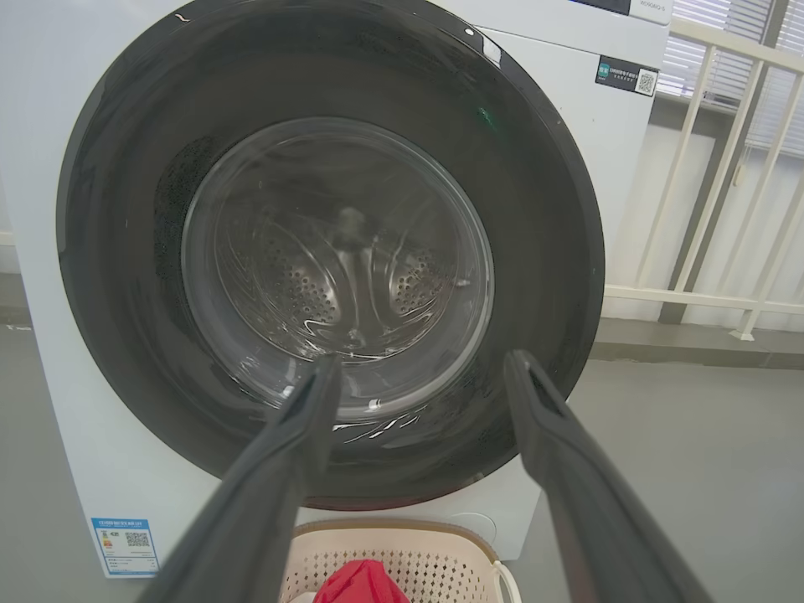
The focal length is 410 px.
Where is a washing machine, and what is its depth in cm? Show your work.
Position in the image: (319, 177)
Edges: (26, 288), (602, 288)
Span in the image = 602 - 26 = 576 px
Real span ≈ 55.1 cm
Depth = focal length * real span / span in the image = 410 * 55.1 / 576 = 39.2 cm
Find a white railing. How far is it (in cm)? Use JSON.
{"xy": [717, 40], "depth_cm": 125.5}
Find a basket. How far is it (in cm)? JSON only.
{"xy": [445, 568], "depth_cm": 54.8}
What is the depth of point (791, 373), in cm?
149.3
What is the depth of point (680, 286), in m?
1.65
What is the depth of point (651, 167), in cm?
143.5
